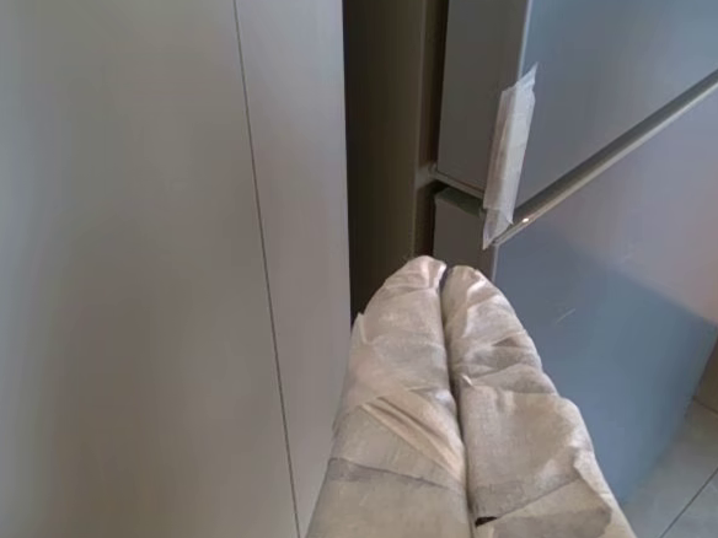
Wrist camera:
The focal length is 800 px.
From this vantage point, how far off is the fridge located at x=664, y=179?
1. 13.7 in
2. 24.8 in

2.

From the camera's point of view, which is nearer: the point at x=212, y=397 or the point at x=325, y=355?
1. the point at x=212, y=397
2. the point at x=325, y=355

1.

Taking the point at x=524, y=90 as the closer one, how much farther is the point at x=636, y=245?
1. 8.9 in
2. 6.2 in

1.

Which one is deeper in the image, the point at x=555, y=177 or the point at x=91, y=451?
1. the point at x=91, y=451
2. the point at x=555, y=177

2.

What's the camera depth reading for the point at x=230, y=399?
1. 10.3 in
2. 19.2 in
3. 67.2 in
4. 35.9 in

2.

